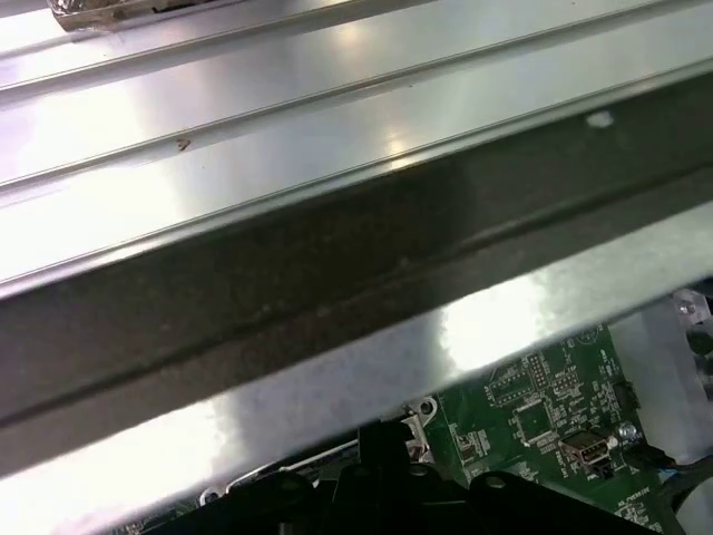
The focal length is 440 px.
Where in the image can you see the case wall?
(334, 222)

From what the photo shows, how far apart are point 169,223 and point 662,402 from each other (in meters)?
0.26

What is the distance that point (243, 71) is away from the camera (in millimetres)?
207

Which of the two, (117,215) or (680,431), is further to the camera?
(680,431)

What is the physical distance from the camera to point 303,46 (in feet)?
0.69

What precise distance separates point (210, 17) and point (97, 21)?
0.159 ft

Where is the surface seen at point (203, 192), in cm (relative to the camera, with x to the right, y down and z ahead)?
(-6.8, -3.6, 19.9)

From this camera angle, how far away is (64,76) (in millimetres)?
193

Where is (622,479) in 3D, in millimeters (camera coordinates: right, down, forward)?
(125, 97, 204)

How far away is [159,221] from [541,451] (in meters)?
0.20

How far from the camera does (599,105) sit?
22.9cm

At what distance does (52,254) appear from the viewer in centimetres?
18.6

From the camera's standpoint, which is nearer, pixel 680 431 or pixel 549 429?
pixel 549 429

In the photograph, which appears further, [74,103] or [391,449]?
[74,103]

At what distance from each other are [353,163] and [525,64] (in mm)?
106

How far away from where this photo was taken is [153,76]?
200 mm

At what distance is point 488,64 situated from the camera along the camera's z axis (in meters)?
0.23

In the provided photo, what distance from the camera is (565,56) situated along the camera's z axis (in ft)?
0.76
